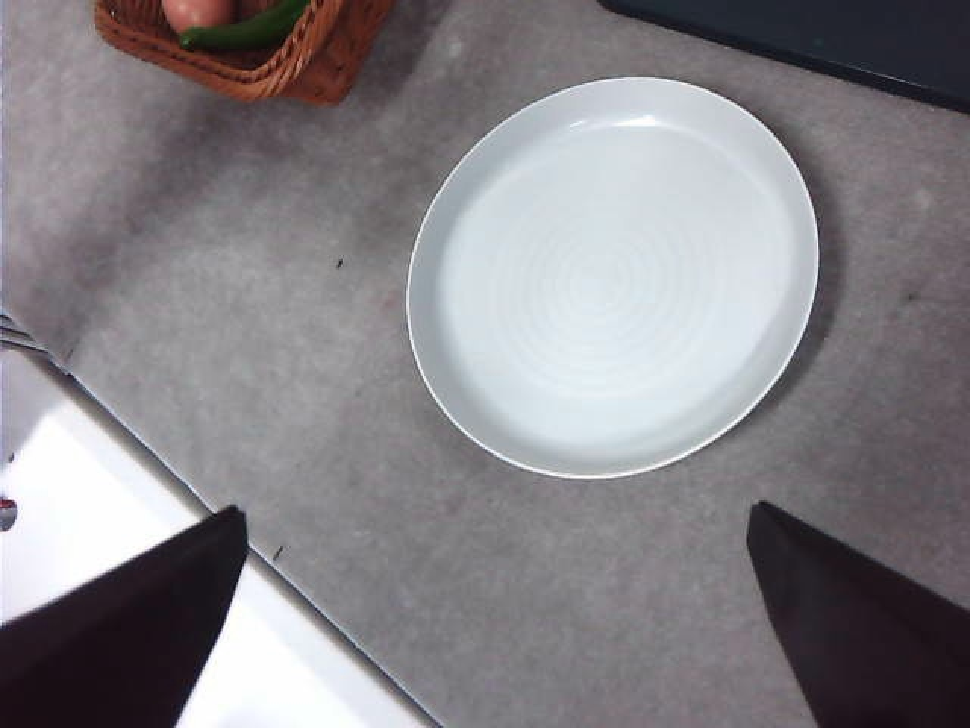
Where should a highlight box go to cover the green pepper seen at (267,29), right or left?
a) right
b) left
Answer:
b)
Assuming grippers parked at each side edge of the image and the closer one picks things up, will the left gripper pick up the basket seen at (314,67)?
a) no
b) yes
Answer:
b)
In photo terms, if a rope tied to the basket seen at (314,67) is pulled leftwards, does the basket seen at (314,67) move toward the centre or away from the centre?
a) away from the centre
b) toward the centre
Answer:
a)
